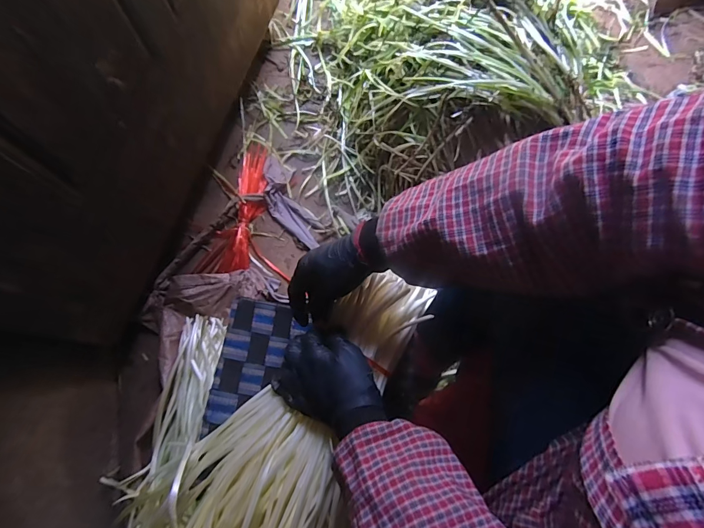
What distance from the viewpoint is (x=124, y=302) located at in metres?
0.633

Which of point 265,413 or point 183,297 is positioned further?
point 183,297

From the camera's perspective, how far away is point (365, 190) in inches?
30.28

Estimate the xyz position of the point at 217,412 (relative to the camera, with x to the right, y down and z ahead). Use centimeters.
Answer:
(-16.1, 17.8, 45.7)

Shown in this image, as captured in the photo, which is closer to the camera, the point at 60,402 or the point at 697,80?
the point at 60,402

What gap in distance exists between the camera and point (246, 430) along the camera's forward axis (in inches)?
16.77

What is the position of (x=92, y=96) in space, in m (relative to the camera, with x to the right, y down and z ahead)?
(-0.302, -0.194, 0.442)

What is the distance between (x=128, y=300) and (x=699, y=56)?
1.361m

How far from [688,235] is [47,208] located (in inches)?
22.31

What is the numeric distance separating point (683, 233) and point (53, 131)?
552 millimetres

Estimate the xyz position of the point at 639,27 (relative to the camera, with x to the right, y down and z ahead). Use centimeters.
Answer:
(69.7, -57.3, 92.4)

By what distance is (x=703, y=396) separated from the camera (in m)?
0.177

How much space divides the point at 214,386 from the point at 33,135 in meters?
0.333

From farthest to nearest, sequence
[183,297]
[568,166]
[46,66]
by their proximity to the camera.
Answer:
[183,297] → [46,66] → [568,166]

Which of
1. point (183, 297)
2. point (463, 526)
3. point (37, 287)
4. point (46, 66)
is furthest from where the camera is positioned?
point (183, 297)

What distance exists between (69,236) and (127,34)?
25.8cm

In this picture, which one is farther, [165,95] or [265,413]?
[165,95]

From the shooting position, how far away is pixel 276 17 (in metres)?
0.902

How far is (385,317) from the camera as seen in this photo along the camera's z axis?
1.450 feet

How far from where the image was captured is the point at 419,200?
0.330m

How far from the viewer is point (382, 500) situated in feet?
0.935

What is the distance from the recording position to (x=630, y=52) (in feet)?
2.975

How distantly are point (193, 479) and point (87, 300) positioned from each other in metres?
0.289
